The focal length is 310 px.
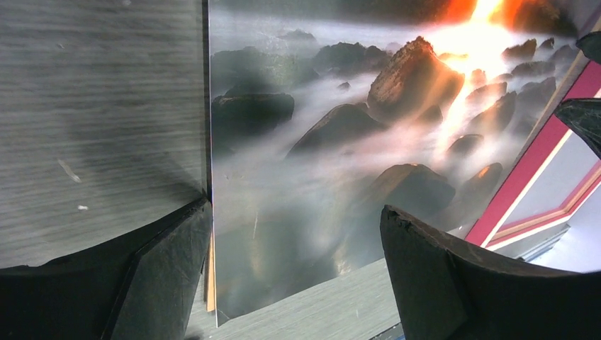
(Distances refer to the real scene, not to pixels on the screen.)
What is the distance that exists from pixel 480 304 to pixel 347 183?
133mm

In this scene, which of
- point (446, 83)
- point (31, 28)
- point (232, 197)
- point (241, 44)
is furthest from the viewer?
point (446, 83)

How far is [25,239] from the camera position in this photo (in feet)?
0.382

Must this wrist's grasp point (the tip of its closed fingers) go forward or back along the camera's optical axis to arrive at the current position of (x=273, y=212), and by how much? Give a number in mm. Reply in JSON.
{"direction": "forward", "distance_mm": 27}

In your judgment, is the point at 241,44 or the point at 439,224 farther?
the point at 439,224

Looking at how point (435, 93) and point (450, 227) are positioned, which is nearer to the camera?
point (435, 93)

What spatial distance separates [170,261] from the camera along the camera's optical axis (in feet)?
0.343

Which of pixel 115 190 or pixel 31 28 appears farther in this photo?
pixel 115 190

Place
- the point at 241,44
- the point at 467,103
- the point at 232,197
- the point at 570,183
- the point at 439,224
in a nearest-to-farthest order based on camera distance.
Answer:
the point at 241,44, the point at 232,197, the point at 467,103, the point at 439,224, the point at 570,183

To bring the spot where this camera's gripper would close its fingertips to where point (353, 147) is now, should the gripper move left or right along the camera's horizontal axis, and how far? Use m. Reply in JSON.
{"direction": "right", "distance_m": 0.034}

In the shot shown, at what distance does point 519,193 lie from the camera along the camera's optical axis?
1.091ft

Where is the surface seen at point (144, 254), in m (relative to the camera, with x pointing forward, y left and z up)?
(0.087, 0.044, -0.024)

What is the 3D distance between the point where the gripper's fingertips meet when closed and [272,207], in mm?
27

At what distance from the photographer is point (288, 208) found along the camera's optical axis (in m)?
0.180

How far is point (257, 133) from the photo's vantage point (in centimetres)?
14.0

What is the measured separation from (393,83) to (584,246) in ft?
2.828

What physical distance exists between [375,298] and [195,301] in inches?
8.90

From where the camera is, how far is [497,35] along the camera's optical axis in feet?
0.612

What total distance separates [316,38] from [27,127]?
0.108 metres

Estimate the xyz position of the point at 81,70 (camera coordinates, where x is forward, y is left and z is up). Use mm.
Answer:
(96, 69, 32)

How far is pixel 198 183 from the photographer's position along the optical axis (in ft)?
0.463

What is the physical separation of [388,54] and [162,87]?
10.6cm

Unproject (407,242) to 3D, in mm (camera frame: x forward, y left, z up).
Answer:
(110, -38, -26)

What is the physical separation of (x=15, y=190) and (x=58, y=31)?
0.058 meters

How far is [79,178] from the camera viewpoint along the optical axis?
0.114m

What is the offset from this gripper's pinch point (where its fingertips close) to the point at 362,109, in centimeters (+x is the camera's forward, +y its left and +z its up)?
(1.6, -3.7, 5.1)

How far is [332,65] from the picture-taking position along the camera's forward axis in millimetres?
140
